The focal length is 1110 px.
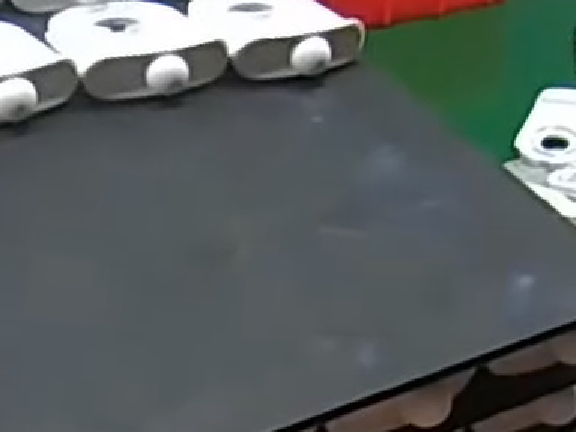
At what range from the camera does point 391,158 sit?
42.5 centimetres

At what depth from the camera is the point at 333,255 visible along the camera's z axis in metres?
0.38

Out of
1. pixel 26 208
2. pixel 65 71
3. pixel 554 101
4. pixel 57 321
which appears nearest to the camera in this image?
pixel 57 321

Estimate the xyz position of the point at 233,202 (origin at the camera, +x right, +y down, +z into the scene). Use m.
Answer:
(-0.019, -0.005, 0.402)

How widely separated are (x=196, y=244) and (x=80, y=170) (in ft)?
0.20

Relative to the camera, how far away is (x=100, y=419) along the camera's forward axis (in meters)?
0.31

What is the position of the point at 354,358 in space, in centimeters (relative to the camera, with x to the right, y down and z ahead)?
(1.9, 4.2, 32.9)

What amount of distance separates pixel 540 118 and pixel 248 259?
0.50 m

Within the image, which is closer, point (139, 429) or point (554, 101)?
point (139, 429)

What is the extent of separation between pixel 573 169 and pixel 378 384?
18.74 inches

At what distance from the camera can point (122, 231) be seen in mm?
386

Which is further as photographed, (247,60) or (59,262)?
(247,60)

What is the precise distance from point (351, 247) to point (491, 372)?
63mm

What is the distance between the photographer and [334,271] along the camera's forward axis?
0.37m

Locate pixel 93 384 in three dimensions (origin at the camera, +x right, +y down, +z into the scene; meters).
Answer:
(-0.054, 0.047, 0.320)

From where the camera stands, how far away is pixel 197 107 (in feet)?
1.48

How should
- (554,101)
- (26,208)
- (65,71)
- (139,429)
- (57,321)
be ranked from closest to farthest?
(139,429), (57,321), (26,208), (65,71), (554,101)

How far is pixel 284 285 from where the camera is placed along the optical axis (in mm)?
361

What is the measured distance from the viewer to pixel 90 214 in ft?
1.29

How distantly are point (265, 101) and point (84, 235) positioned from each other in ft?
0.35

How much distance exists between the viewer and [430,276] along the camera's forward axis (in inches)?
14.25

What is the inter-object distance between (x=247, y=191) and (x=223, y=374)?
9.9 centimetres

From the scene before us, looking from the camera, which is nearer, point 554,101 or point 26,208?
point 26,208
